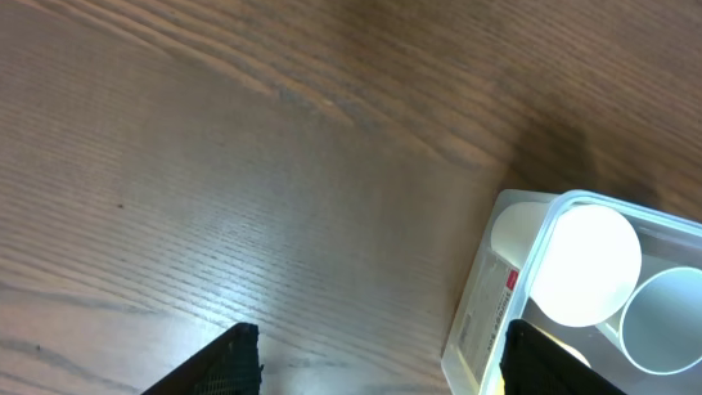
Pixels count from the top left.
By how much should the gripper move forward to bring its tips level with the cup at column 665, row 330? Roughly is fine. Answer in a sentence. Along the gripper's pointing direction, the cup at column 665, row 330 lies ahead of the fingertips by 156 millimetres.
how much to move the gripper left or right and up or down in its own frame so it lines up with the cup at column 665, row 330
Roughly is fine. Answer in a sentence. To line the gripper up with the cup at column 665, row 330 in its own frame, it should move 213 millimetres to the right and 147 millimetres down.
